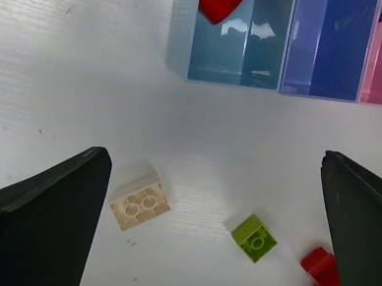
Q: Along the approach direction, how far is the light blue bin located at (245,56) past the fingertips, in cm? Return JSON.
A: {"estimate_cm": 17.9}
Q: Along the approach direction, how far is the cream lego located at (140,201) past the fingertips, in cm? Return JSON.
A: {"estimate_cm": 6.9}
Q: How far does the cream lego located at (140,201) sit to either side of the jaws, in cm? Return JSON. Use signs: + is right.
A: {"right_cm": -6.8}
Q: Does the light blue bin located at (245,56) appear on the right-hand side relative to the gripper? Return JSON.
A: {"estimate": true}
